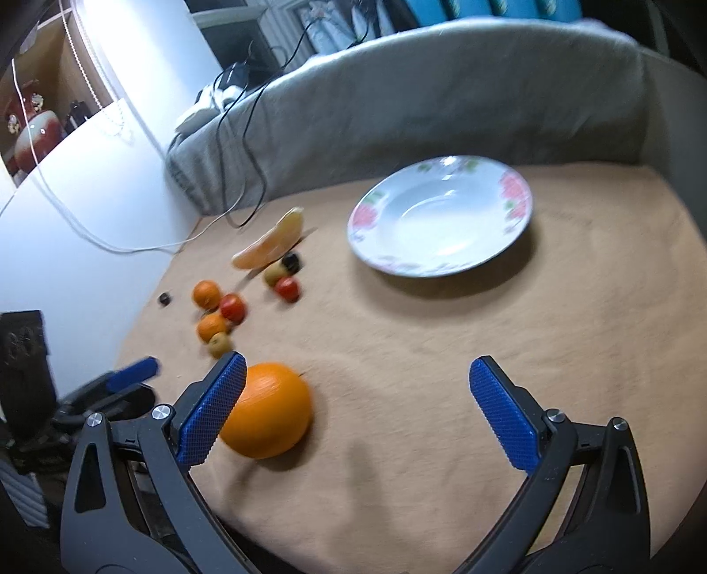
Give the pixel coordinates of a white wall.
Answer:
[89,212]

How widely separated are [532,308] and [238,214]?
504mm

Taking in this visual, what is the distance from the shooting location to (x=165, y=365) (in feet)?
0.918

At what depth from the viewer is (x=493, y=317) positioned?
17.6 centimetres

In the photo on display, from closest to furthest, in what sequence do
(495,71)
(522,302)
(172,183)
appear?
(522,302) < (495,71) < (172,183)

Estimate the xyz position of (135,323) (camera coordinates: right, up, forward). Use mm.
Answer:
(-424, -85, 394)

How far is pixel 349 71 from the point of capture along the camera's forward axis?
0.255 m

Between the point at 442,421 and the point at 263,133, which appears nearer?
the point at 442,421

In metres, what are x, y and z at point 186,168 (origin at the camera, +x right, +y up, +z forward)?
(-0.340, 0.222, 0.439)

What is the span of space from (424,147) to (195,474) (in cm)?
44.3

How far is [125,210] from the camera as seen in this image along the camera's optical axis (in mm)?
381

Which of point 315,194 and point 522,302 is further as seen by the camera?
point 315,194

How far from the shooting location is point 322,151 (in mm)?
362

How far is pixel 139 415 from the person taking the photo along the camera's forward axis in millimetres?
104

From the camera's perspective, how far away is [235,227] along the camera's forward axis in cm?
45.3

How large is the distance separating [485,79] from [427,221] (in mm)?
185

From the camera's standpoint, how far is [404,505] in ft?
0.376

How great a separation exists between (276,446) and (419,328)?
0.430 feet
